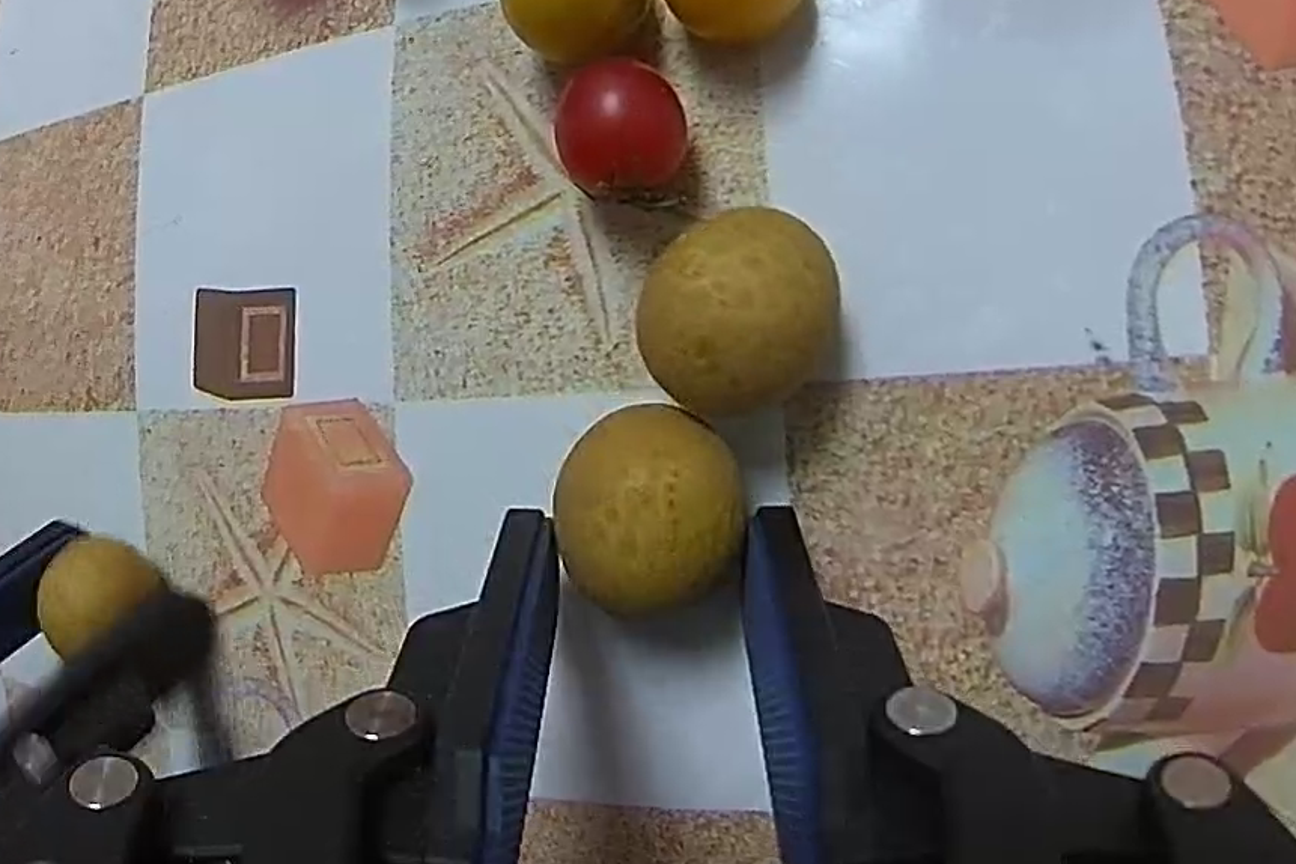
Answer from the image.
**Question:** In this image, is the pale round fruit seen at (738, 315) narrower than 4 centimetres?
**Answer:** yes

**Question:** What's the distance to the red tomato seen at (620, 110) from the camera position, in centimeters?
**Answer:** 12.3 centimetres

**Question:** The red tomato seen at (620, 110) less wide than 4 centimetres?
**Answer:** yes

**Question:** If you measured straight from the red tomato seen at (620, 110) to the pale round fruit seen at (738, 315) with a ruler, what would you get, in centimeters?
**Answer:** 3.3 centimetres

